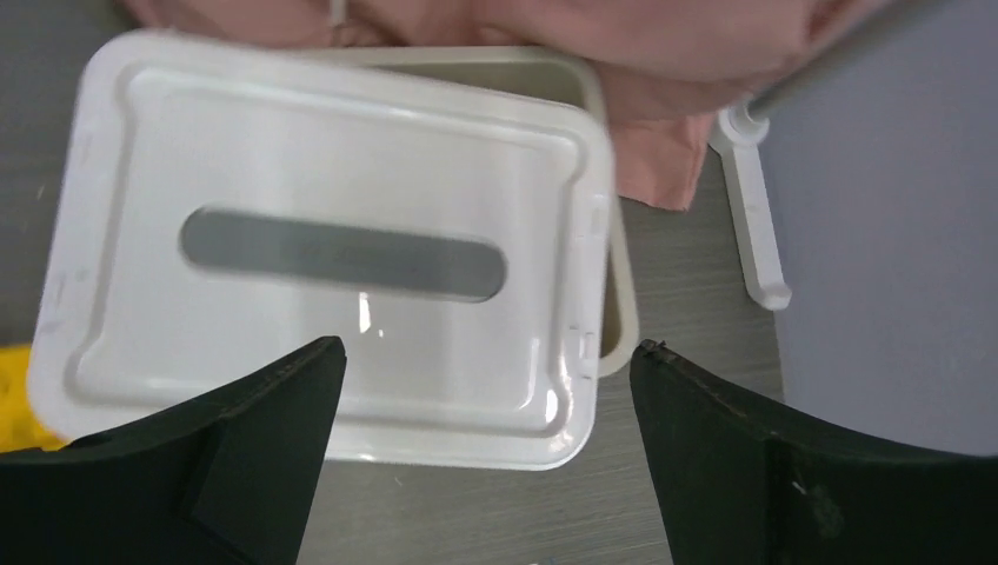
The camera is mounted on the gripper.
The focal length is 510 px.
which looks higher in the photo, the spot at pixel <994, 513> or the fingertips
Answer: the fingertips
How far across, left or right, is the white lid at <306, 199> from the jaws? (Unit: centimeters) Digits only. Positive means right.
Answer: -9.9
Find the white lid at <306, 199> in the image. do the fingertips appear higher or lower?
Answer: lower
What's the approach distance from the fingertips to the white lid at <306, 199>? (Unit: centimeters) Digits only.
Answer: 13.4
